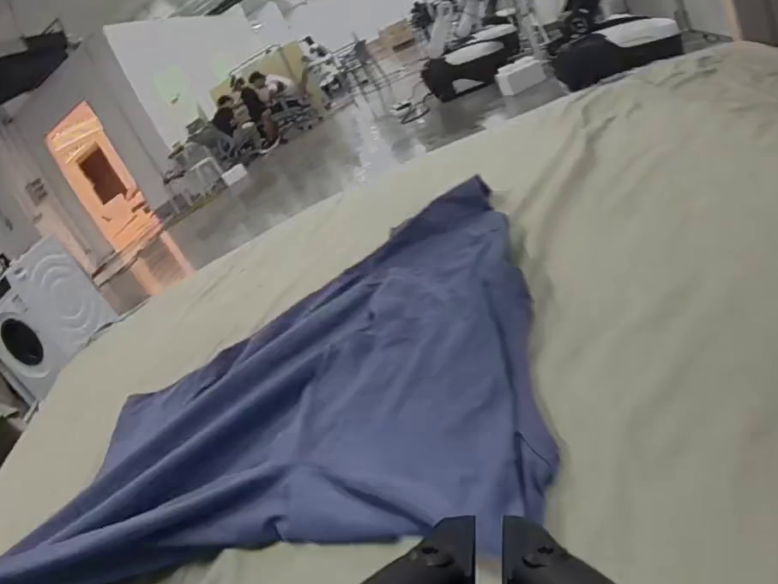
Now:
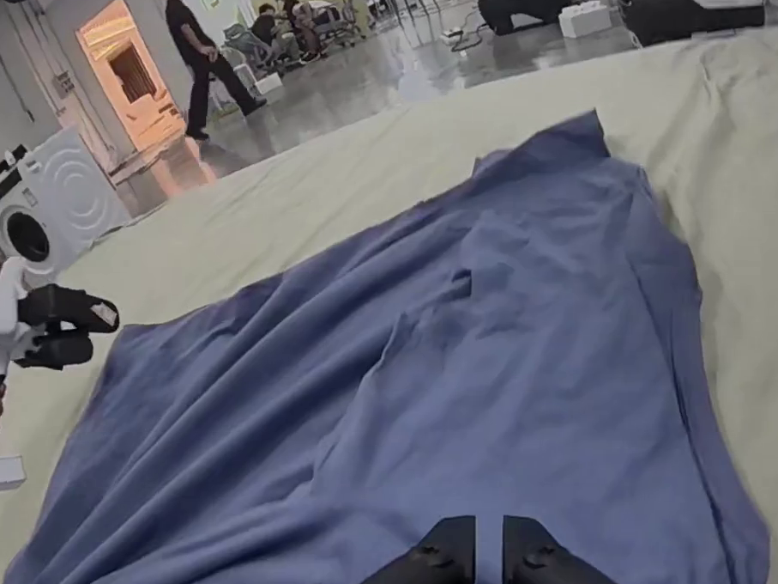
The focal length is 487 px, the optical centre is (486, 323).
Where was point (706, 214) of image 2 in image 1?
[552, 241]
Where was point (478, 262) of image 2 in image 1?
[382, 305]
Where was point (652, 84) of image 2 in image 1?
[542, 138]
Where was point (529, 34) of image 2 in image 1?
[472, 98]
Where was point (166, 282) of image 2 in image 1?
[156, 362]
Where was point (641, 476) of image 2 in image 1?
[476, 424]
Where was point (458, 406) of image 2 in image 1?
[365, 402]
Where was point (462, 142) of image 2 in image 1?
[389, 215]
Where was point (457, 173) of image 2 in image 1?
[377, 242]
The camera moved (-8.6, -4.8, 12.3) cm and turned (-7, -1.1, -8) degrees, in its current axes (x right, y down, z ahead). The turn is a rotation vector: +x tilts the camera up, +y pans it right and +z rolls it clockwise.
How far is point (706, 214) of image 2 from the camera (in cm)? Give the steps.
Same point in image 1: (552, 241)
Lens distortion: too large to triangulate
Estimated depth ≈ 37.3 cm
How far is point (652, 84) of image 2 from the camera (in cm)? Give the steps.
Same point in image 1: (542, 138)
Lens distortion: too large to triangulate
Estimated depth ≈ 63.2 cm
